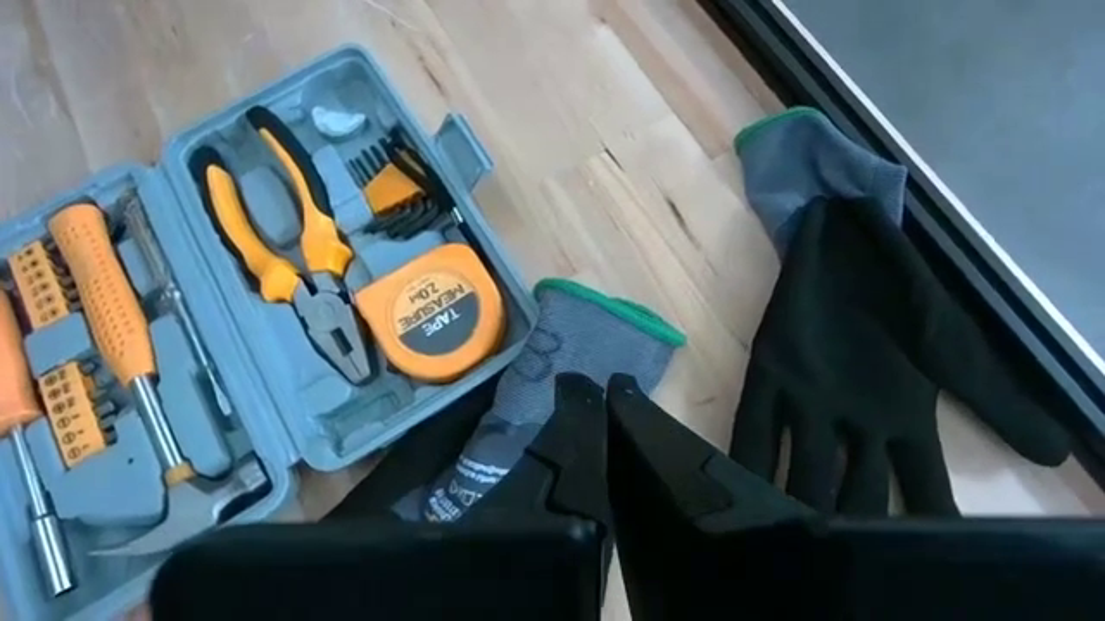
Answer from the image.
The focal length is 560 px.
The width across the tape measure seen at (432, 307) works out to 6 centimetres.
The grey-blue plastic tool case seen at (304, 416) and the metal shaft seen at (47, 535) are 11 centimetres apart.
